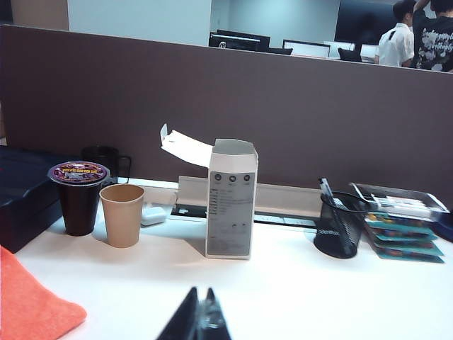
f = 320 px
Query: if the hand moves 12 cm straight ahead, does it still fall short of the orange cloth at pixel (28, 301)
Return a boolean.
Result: True
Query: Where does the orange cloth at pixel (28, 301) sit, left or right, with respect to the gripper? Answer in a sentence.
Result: To center on the orange cloth at pixel (28, 301), the arm must translate left.
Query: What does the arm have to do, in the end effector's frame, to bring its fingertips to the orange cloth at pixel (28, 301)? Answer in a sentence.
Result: The gripper should go 25.5 cm to the left, 26.9 cm down and 21.4 cm forward.
